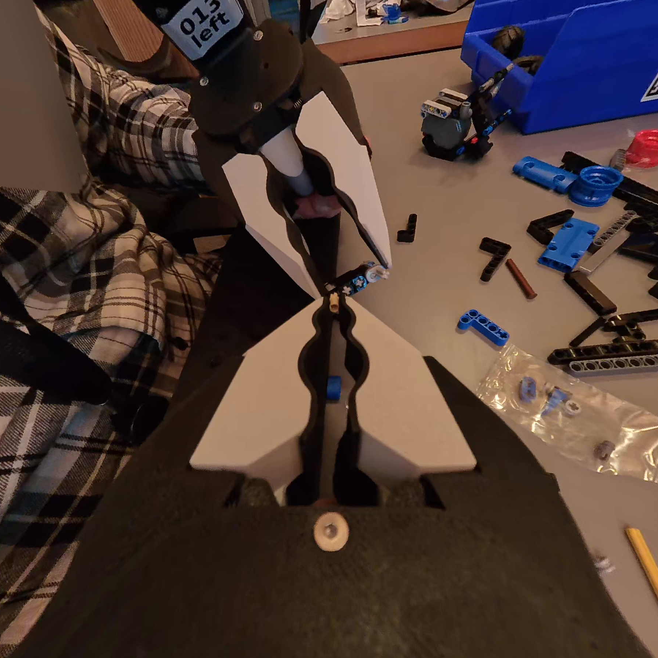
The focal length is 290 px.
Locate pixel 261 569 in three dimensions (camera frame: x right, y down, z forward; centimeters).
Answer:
(-1.0, 3.7, 4.5)

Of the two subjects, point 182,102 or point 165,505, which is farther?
point 182,102

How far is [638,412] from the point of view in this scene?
6.20 inches

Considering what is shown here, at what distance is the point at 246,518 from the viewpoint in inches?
2.02

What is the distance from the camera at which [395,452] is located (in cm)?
6.6

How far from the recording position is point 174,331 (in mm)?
221

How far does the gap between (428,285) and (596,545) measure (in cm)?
17.3

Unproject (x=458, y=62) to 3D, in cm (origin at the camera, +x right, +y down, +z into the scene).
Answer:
(21.8, -44.5, 48.8)

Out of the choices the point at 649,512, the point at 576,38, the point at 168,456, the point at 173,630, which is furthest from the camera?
the point at 576,38

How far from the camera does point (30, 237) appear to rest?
0.508 ft

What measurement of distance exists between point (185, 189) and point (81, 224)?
0.174 meters

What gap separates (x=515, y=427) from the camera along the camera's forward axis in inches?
6.55

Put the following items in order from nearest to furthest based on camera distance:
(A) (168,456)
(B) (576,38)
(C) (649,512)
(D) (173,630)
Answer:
(D) (173,630) < (A) (168,456) < (C) (649,512) < (B) (576,38)

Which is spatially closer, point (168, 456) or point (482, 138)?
point (168, 456)

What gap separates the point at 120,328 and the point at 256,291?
0.094 meters

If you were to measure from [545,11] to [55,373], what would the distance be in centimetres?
65.3

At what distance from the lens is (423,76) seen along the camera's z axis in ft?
1.564

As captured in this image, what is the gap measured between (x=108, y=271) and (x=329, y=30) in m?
0.713

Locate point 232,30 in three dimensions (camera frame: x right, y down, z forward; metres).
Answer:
(-0.055, -0.170, 0.168)

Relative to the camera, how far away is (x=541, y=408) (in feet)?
0.554

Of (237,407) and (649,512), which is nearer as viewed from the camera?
(237,407)

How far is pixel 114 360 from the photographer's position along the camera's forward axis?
0.159 metres

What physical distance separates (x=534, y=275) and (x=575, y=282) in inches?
1.01
